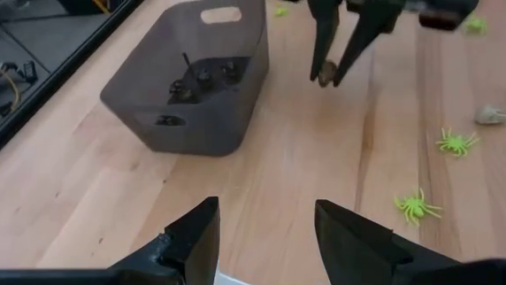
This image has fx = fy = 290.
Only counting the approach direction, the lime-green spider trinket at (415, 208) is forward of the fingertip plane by one hundred one millimetres.
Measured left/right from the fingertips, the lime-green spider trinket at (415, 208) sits one hundred thirty millimetres right.
